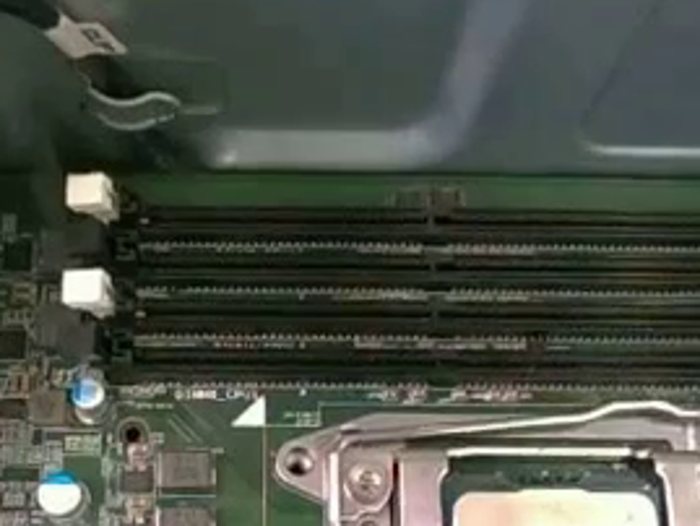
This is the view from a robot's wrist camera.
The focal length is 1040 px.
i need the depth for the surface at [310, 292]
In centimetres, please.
21.0 centimeters
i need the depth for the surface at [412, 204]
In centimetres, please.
22.0 centimeters
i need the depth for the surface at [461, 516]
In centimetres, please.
18.9 centimeters
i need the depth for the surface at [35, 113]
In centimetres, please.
19.7 centimeters
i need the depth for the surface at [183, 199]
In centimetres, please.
21.6 centimeters
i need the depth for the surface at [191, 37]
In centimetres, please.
18.6 centimeters
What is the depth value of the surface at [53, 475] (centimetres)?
18.2 centimeters
